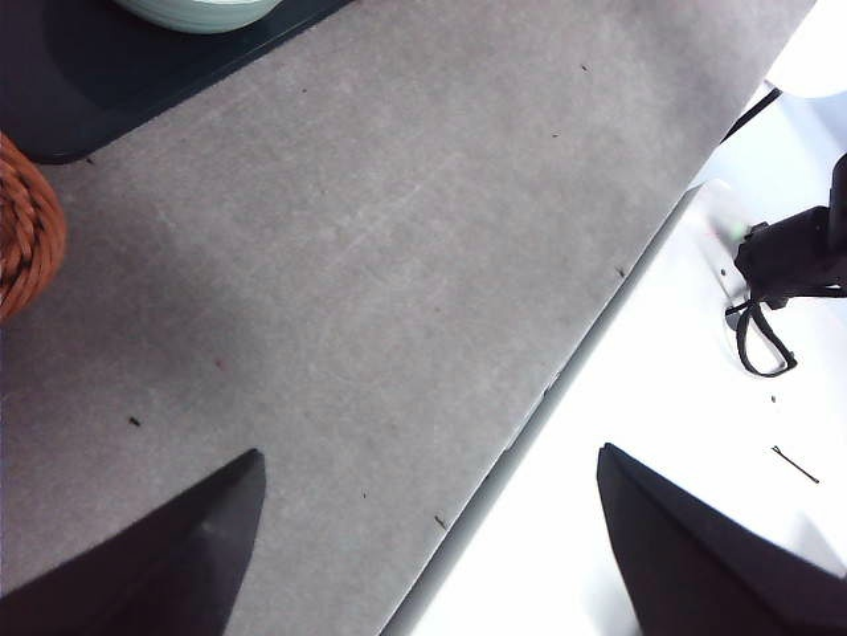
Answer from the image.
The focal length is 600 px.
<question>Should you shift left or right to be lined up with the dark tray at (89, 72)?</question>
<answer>left</answer>
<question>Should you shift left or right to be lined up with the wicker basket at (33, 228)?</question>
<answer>left</answer>
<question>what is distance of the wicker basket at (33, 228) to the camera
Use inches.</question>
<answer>8.2 in</answer>
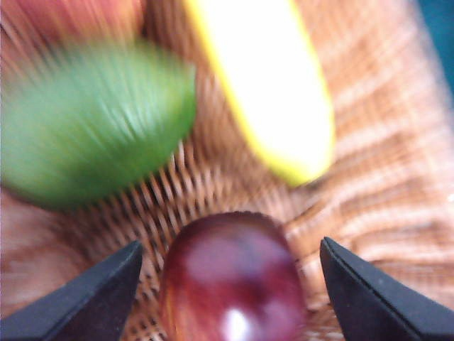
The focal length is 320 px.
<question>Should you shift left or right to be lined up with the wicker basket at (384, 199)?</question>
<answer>right</answer>
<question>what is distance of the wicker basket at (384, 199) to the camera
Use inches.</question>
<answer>6.2 in</answer>
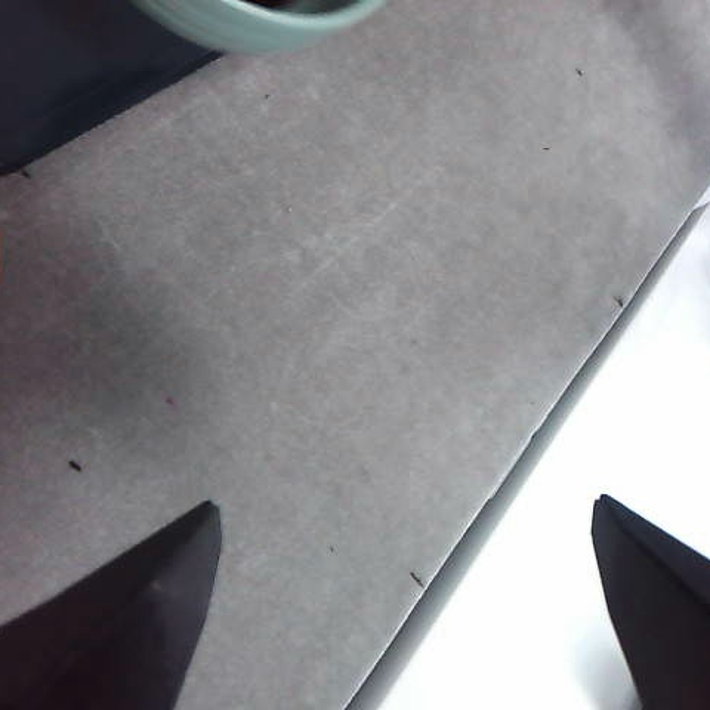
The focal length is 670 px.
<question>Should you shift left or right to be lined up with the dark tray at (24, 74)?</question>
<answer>left</answer>
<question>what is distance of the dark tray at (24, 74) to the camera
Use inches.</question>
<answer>11.2 in</answer>
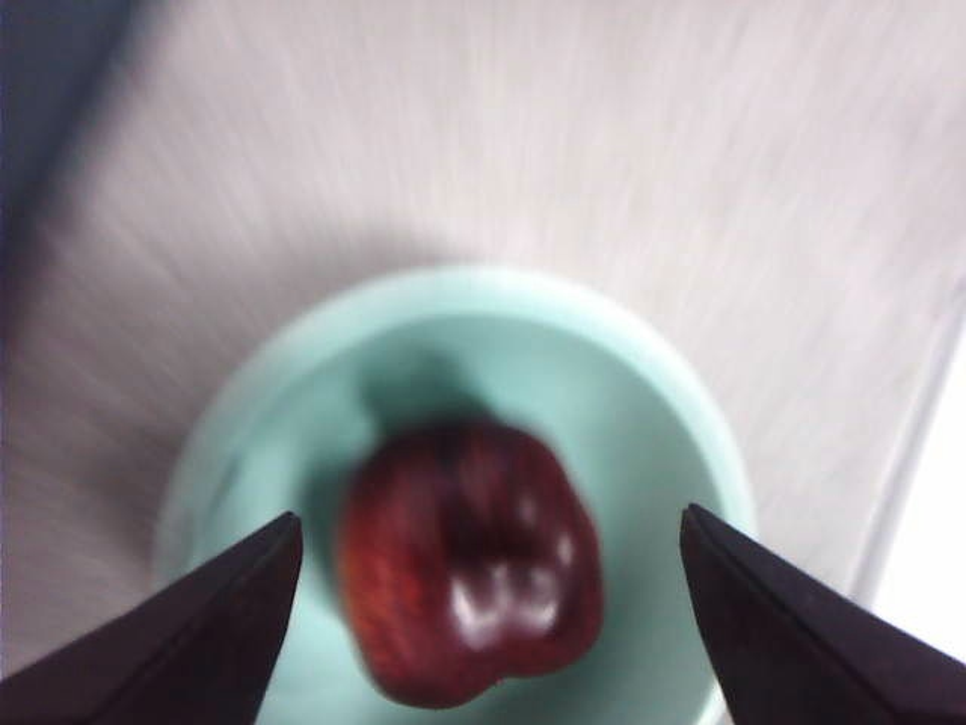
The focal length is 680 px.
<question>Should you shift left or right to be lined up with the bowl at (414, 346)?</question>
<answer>left</answer>
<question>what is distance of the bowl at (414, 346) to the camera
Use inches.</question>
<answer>7.3 in</answer>
